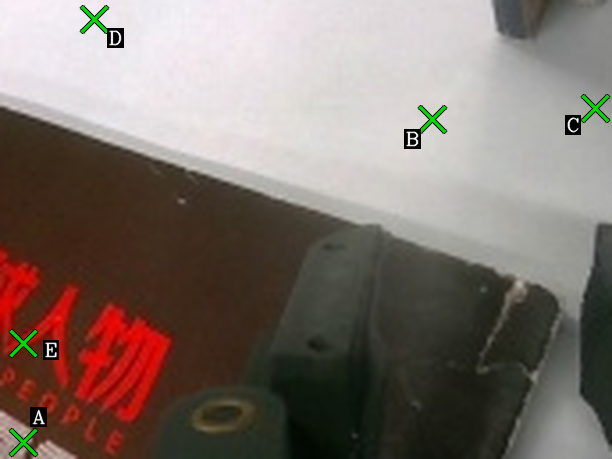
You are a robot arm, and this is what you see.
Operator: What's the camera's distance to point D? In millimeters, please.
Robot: 204 mm
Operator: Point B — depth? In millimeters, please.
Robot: 144 mm
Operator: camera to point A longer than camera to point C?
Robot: Yes
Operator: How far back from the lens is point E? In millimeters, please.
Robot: 165 mm
